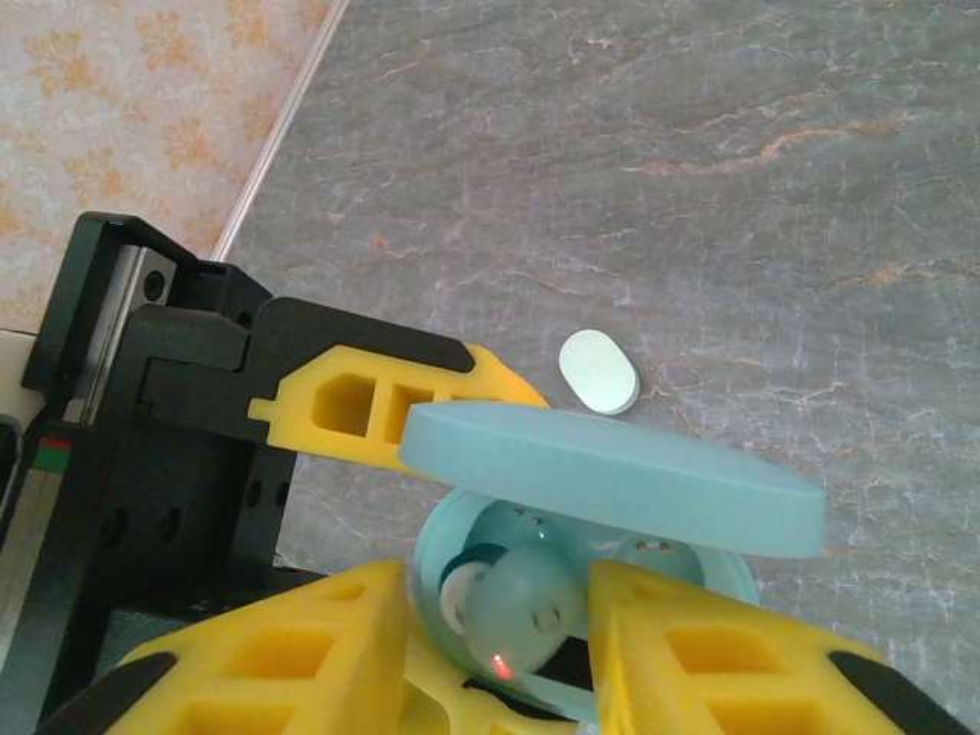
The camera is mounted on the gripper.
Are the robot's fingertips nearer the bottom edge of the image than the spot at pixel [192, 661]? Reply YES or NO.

NO.

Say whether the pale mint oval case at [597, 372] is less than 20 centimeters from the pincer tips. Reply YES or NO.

NO

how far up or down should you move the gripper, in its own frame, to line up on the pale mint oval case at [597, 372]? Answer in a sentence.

The up/down move of the end effector in its own frame that lines it up with the pale mint oval case at [597, 372] is 10.5 centimeters down.

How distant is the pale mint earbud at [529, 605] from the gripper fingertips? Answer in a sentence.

The pale mint earbud at [529, 605] sits 0.6 centimeters from the gripper's fingertips.

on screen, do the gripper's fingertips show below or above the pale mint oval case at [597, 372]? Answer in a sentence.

The gripper's fingertips appear below the pale mint oval case at [597, 372] in the shot.

